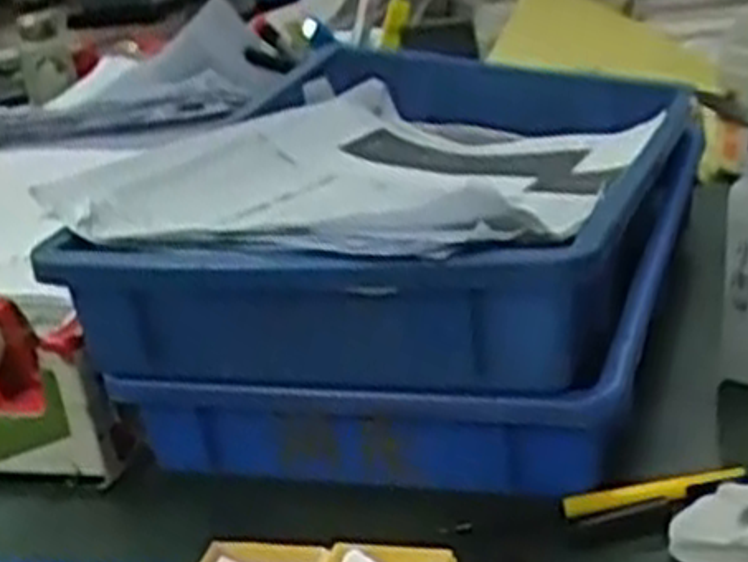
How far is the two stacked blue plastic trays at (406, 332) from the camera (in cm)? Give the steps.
Endpoints: (35, 248), (659, 303)
True size ≈ 33.1 cm
Size in pixels = √((659 − 35)² + (303 − 248)²) = 626 px
Focal length ≈ 1210 px
Depth = focal length × true size ÷ size in pixels = 1210 × 33.1 ÷ 626 = 64.0 cm
